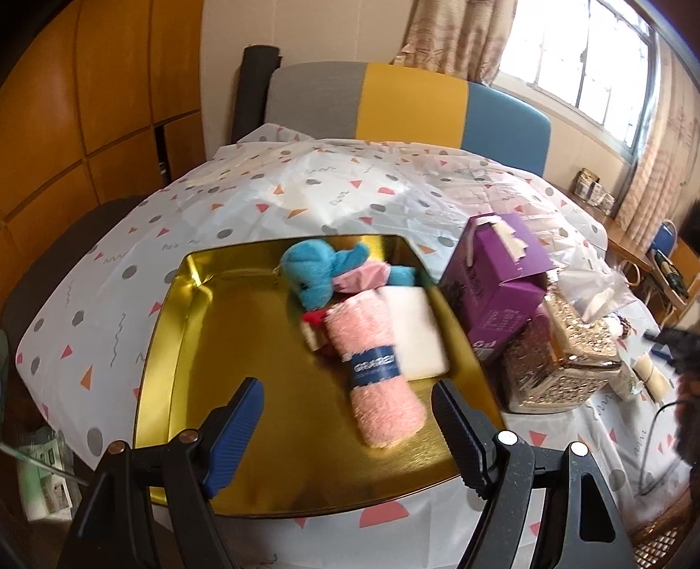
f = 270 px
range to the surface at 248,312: 29.5 cm
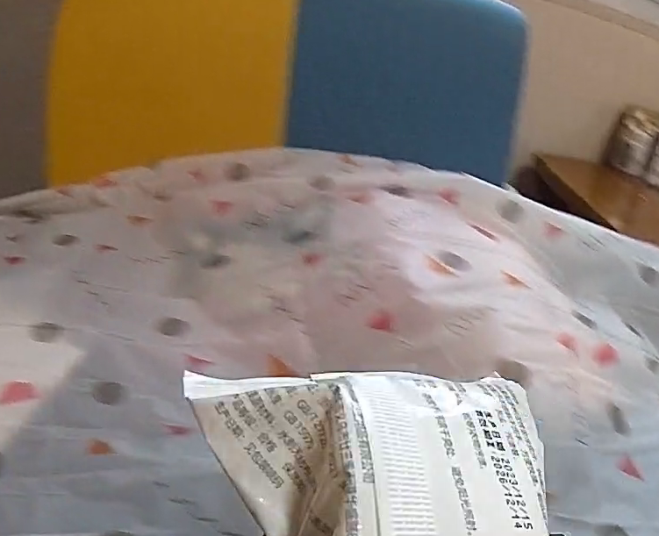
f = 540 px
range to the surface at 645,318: 65.6 cm
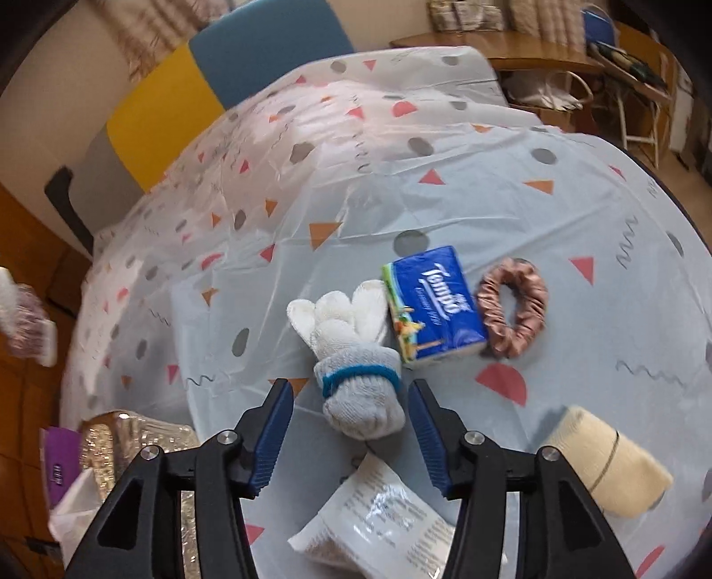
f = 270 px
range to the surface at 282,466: 18.2 cm
